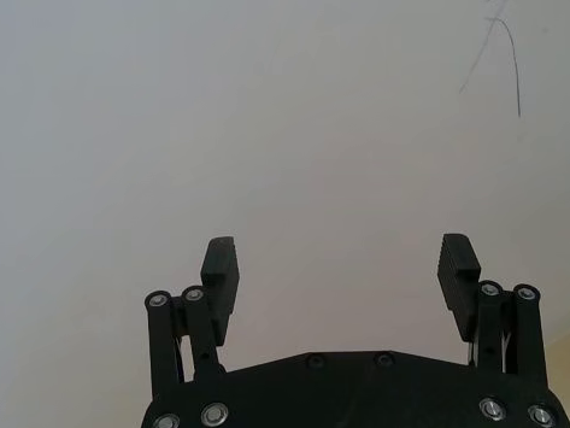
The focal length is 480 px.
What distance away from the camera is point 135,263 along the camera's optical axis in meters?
0.369

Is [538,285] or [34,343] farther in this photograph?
[538,285]

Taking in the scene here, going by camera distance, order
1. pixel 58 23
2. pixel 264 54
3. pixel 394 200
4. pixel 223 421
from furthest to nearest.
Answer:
pixel 394 200 → pixel 264 54 → pixel 58 23 → pixel 223 421

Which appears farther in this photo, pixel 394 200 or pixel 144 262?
pixel 394 200

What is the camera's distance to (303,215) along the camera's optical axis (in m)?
0.410

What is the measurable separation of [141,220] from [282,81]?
0.154 meters

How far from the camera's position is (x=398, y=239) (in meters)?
0.445

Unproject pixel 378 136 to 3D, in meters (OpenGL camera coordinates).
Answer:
(0.085, 0.070, -0.423)

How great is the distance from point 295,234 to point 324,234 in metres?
0.027

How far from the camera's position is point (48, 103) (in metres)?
0.328

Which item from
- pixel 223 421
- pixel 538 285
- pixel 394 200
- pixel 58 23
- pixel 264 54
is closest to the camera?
pixel 223 421

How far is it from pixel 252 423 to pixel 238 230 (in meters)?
0.295

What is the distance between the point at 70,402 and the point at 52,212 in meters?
0.138

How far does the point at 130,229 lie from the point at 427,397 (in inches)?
11.78

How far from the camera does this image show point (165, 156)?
361mm

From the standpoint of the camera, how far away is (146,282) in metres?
0.374

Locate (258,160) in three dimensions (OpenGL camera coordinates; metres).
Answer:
(-0.021, 0.043, -0.387)

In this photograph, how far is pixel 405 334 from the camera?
0.464 m

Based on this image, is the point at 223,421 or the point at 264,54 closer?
the point at 223,421

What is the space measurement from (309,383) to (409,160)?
0.358 metres

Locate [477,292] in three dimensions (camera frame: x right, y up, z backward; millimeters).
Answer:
(63, -25, -150)

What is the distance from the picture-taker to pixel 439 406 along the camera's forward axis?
10.0cm

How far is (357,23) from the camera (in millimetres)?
400
